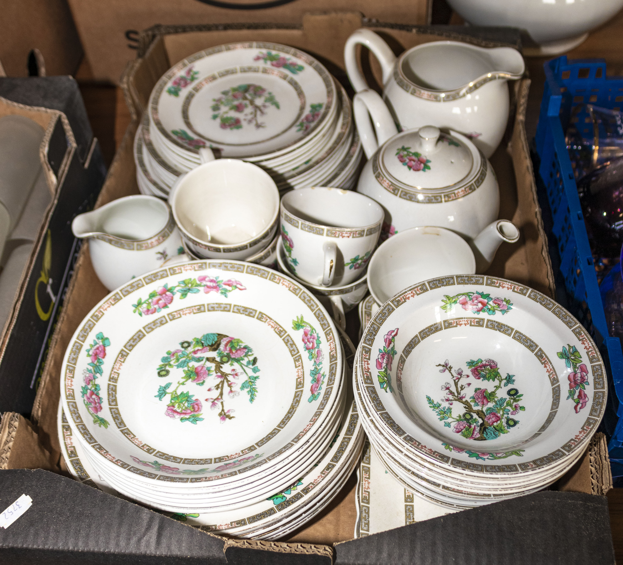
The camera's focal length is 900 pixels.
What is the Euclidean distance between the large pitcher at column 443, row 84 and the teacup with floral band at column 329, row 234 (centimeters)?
20.0 cm

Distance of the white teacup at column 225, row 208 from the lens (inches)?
32.9 in

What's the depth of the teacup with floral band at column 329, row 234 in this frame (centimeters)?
72.9 cm

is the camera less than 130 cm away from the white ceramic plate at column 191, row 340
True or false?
True

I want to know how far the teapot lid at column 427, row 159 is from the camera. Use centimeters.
75.5 cm

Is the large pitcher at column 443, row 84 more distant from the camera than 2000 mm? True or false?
False

